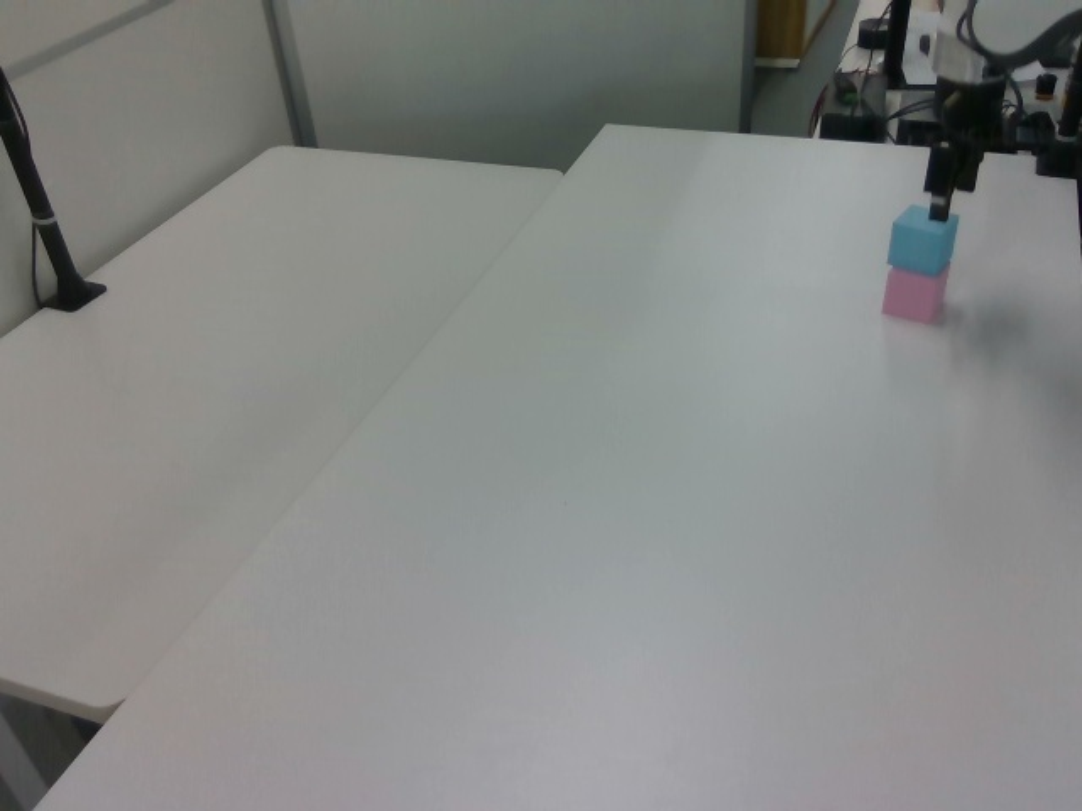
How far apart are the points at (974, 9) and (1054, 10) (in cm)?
7.7
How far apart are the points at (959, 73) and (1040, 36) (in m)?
0.162
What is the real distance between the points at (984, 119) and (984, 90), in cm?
3.5
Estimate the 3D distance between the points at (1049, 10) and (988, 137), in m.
0.312
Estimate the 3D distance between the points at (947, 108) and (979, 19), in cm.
17.8
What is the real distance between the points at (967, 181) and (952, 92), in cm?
16.3
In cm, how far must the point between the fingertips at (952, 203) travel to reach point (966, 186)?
4.3
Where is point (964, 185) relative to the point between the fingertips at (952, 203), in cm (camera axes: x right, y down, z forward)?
2.4, -2.8, 2.3
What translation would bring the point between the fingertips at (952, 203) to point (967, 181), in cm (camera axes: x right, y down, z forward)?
2.6, -3.1, 1.8
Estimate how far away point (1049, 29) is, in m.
0.972
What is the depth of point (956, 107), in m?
1.169
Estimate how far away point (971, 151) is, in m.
1.198
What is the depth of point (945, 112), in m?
1.181
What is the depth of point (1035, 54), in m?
0.998
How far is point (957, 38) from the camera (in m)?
1.122
